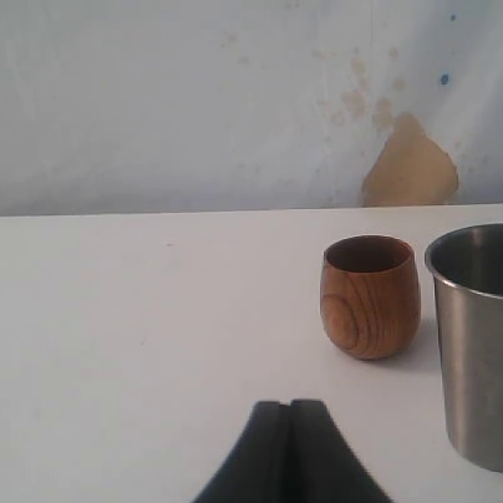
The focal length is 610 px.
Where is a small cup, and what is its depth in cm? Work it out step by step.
Pixel: (370, 304)
Edge pixels: (370, 235), (370, 359)
Size in the image = 359 − 235 = 124 px
Real size ≈ 8.7 cm
Depth = focal length × real size / size in the image = 610 × 8.7 / 124 = 42.8 cm
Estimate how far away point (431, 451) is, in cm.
36.3
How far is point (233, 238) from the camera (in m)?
0.670
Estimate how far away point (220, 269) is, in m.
0.602
